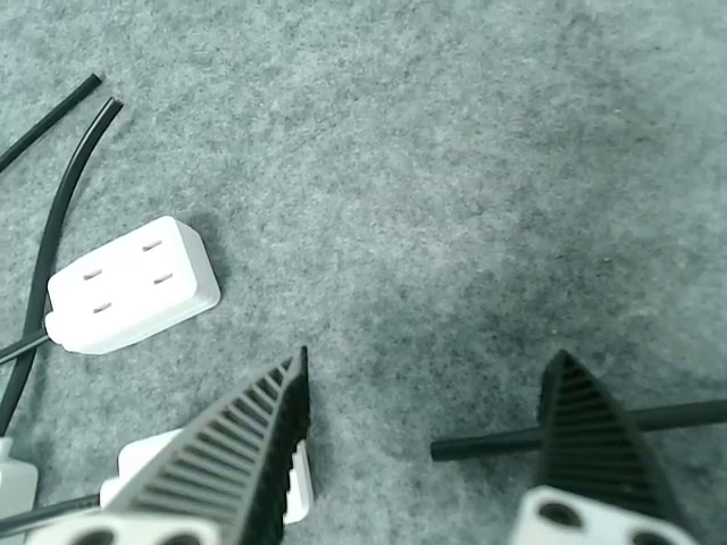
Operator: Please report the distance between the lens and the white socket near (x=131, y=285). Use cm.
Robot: ~16.1 cm
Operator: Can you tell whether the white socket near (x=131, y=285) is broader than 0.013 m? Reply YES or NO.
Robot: YES
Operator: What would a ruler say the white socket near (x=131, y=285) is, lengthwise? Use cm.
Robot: ~5.7 cm
